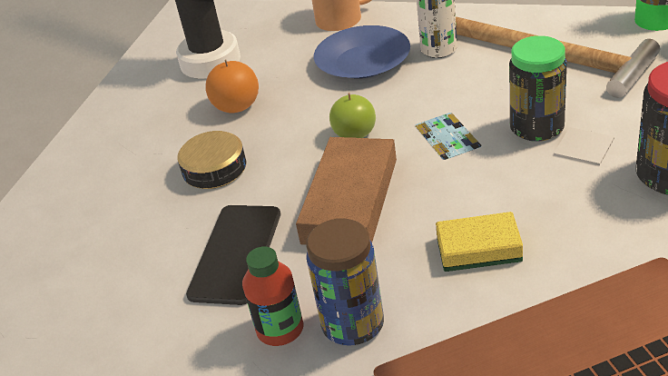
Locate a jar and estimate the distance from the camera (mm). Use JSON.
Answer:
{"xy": [345, 281], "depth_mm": 837}

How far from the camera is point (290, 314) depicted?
0.90 m

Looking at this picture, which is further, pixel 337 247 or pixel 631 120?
pixel 631 120

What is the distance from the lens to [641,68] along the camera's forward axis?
1.17m

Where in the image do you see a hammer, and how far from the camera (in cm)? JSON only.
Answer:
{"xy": [574, 54], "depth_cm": 121.5}

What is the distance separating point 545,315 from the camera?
2.902ft

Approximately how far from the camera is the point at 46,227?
43.93 inches

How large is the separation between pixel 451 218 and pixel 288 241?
0.627ft

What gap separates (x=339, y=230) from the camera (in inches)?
33.66

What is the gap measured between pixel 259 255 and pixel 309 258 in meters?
0.06

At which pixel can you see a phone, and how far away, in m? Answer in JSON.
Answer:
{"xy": [231, 252], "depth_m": 1.021}

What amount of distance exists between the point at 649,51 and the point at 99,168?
0.75m

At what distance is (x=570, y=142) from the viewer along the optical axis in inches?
43.26

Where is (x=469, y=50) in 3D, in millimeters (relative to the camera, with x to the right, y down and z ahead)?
(197, -199, 1295)

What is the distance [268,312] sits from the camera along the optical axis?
2.900 ft

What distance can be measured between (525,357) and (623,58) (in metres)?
0.51

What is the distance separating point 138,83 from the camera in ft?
4.44

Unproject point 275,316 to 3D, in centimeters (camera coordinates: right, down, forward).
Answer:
(-5.9, 12.8, 88.8)
